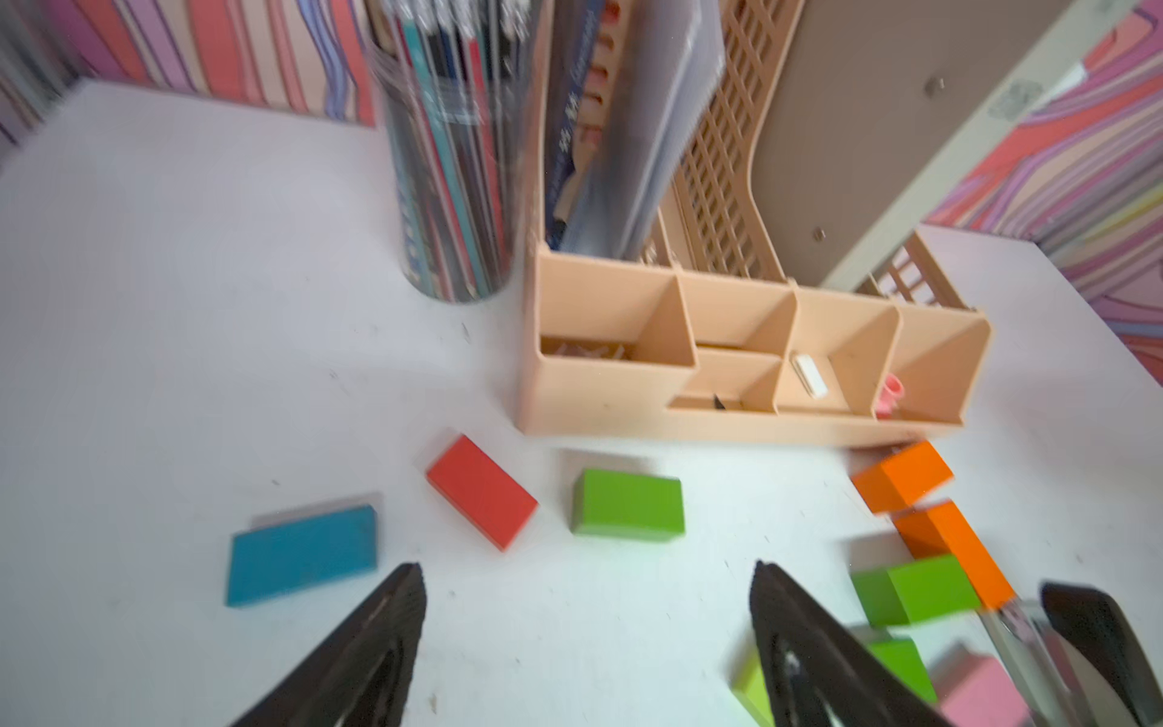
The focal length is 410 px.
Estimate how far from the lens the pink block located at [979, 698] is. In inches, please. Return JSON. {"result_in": 9.3}
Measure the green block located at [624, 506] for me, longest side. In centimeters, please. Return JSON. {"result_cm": 6.2}
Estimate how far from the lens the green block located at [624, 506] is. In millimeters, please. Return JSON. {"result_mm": 226}
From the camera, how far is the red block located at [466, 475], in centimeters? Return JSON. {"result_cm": 22.9}
